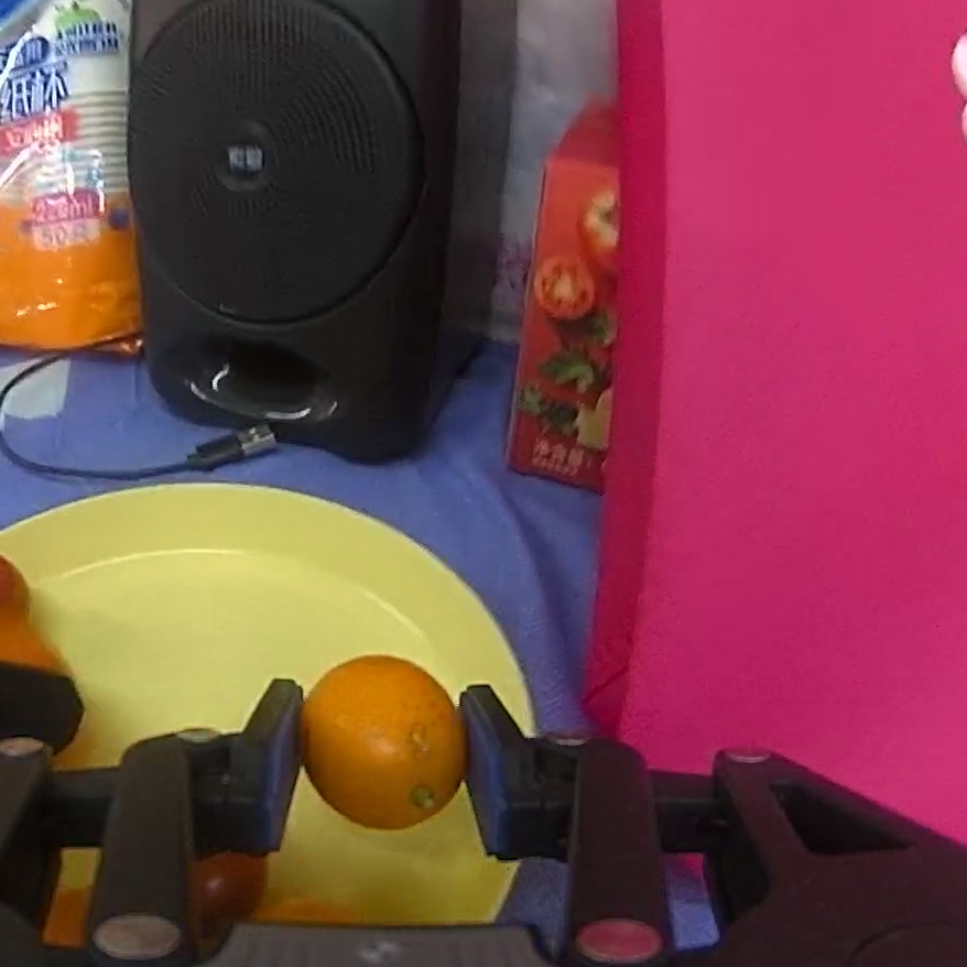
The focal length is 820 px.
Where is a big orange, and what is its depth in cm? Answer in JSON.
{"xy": [382, 731], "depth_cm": 12.0}
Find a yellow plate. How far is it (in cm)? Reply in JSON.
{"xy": [175, 597], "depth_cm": 23.7}
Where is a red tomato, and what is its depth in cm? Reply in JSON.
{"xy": [561, 280], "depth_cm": 25.2}
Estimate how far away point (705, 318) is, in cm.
13.8
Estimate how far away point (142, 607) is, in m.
0.235
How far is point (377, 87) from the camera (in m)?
0.229
